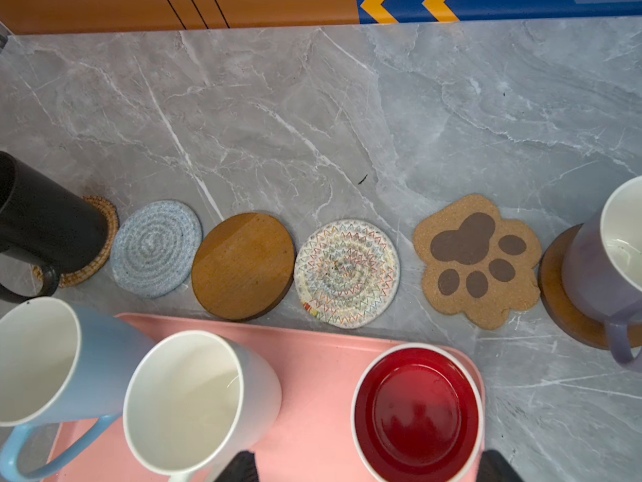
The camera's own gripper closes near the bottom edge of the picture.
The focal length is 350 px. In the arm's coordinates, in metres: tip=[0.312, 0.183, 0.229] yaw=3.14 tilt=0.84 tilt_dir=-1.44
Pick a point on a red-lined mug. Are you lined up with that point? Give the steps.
Red-lined mug: at (417, 407)
Where the gripper would land if it went straight down: (406, 429)
Offset right in the picture ≈ 0.010 m
Offset up in the picture ≈ 0.016 m
Picture right, in the arm's axes = (cos(yaw), sin(yaw)) = (cos(3.14), sin(3.14)) = (-1.000, 0.002)
Picture up, in the arm's axes = (-sin(yaw), cos(yaw)) = (-0.002, -1.000)
Move = offset right · picture right + offset up · picture up = 0.010 · (-1.000, 0.002) + 0.016 · (-0.002, -1.000) = (-0.010, -0.016) m
Goal = tip + move = (0.312, 0.183) + (-0.010, -0.016) = (0.302, 0.167) m
Distance to move = √((-0.010)² + (-0.016)²) = 0.019 m
Lined up (within 0.02 m)? 0.019 < 0.02, so yes
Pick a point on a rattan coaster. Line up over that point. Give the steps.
Rattan coaster: at (71, 278)
Where the gripper would land if it went straight down: (406, 429)
Offset right in the picture ≈ -0.364 m
Offset up in the picture ≈ 0.144 m
Picture right, in the arm's axes = (cos(yaw), sin(yaw)) = (cos(3.14), sin(3.14)) = (-1.000, 0.002)
Picture up, in the arm's axes = (-sin(yaw), cos(yaw)) = (-0.002, -1.000)
Move = offset right · picture right + offset up · picture up = -0.364 · (-1.000, 0.002) + 0.144 · (-0.002, -1.000) = (0.364, -0.145) m
Goal = tip + move = (0.312, 0.183) + (0.364, -0.145) = (0.676, 0.038) m
Distance to move = √(0.364² + (-0.145)²) = 0.392 m
Lined up before moving (within 0.02 m)? 0.392 ≥ 0.02, so no
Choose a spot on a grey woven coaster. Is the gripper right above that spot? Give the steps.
Grey woven coaster: at (160, 236)
Where the gripper would land if it went straight down: (406, 429)
Offset right in the picture ≈ -0.263 m
Offset up in the picture ≈ 0.185 m
Picture right, in the arm's axes = (cos(yaw), sin(yaw)) = (cos(3.14), sin(3.14)) = (-1.000, 0.002)
Picture up, in the arm's axes = (-sin(yaw), cos(yaw)) = (-0.002, -1.000)
Move = offset right · picture right + offset up · picture up = -0.263 · (-1.000, 0.002) + 0.185 · (-0.002, -1.000) = (0.263, -0.186) m
Goal = tip + move = (0.312, 0.183) + (0.263, -0.186) = (0.575, -0.003) m
Distance to move = √(0.263² + (-0.186)²) = 0.322 m
Lined up (within 0.02 m)? 0.322 ≥ 0.02, so no
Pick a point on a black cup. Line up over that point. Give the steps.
Black cup: at (22, 217)
Where the gripper would land if it went straight down: (406, 429)
Offset right in the picture ≈ -0.336 m
Offset up in the picture ≈ 0.170 m
Picture right, in the arm's axes = (cos(yaw), sin(yaw)) = (cos(3.14), sin(3.14)) = (-1.000, 0.002)
Picture up, in the arm's axes = (-sin(yaw), cos(yaw)) = (-0.002, -1.000)
Move = offset right · picture right + offset up · picture up = -0.336 · (-1.000, 0.002) + 0.170 · (-0.002, -1.000) = (0.336, -0.171) m
Goal = tip + move = (0.312, 0.183) + (0.336, -0.171) = (0.648, 0.012) m
Distance to move = √(0.336² + (-0.171)²) = 0.377 m
Lined up before moving (within 0.02 m)? 0.377 ≥ 0.02, so no
